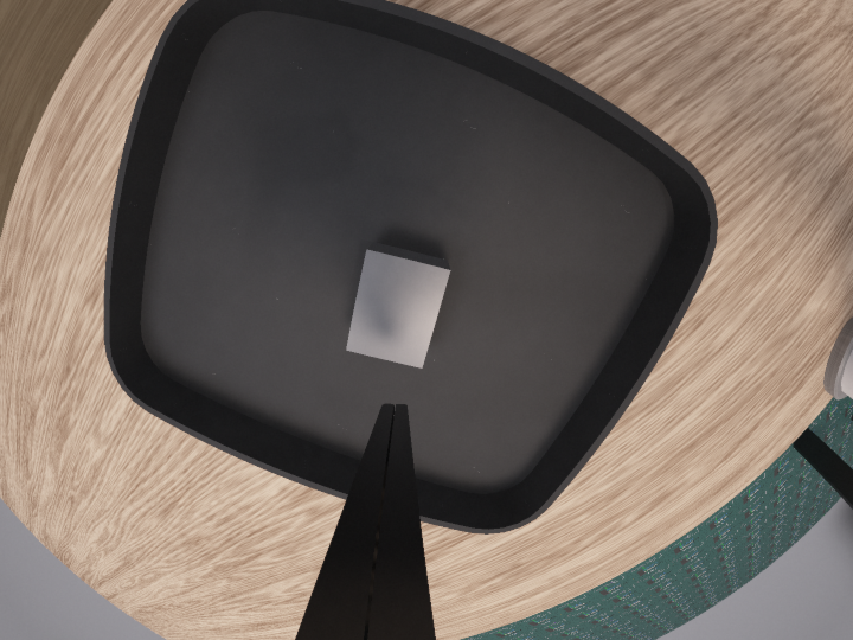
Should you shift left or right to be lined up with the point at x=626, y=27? right
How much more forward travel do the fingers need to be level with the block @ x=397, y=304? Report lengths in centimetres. approximately 3.7 cm
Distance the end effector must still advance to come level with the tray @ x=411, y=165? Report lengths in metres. approximately 0.059 m
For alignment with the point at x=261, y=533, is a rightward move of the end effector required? no
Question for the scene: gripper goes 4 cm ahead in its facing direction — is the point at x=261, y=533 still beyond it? yes
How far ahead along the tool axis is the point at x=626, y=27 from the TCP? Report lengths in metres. approximately 0.062 m
